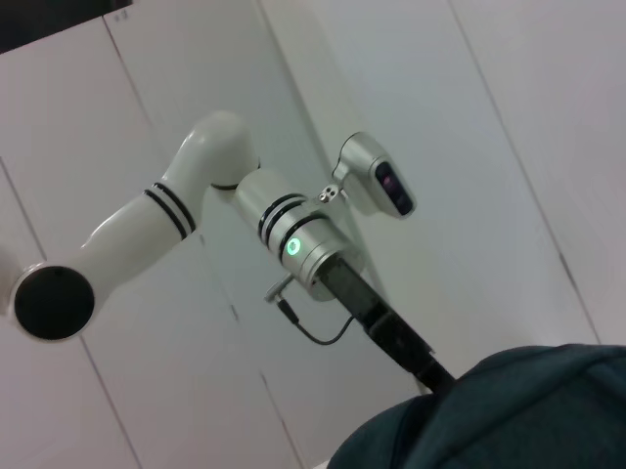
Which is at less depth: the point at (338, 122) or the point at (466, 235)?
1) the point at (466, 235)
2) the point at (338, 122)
1) the point at (466, 235)
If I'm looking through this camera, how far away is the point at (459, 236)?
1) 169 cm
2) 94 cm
2) 94 cm
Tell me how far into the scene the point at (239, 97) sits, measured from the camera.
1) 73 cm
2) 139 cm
2) 139 cm
